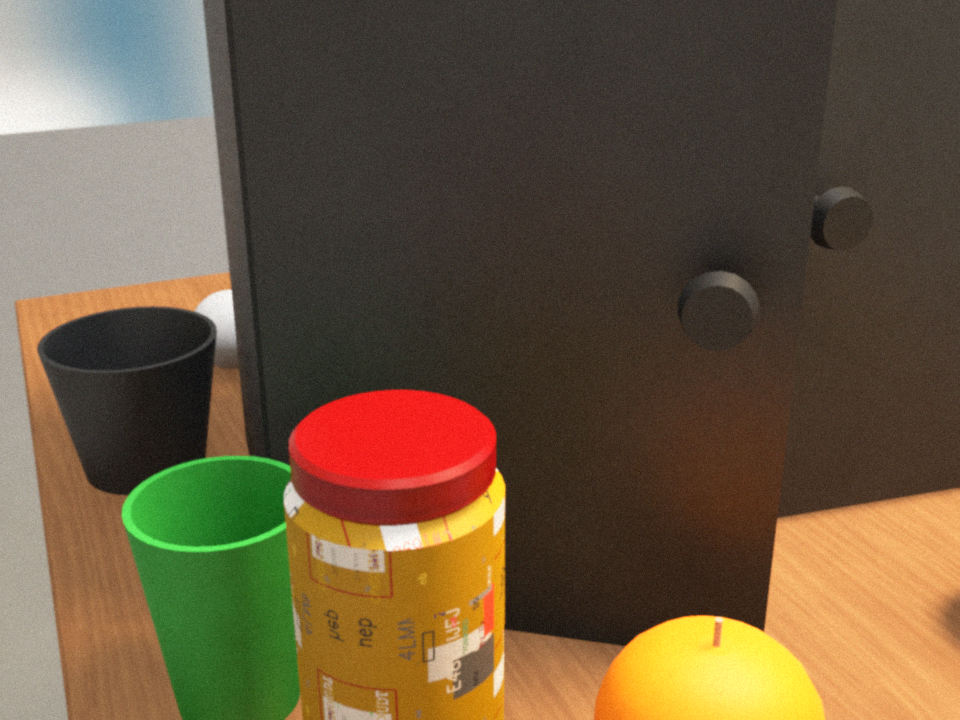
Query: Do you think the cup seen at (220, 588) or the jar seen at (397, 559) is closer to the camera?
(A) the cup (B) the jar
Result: B
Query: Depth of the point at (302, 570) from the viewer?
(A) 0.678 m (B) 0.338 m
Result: B
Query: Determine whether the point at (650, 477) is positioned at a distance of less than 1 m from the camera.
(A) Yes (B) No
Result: A
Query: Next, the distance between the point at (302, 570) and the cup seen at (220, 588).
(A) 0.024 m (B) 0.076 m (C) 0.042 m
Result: B
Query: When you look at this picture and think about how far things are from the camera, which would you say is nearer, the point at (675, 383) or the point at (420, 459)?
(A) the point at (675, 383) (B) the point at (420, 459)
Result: B
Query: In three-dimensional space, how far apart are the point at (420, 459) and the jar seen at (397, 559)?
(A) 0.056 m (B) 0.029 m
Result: B
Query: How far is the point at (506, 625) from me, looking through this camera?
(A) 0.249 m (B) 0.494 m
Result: B
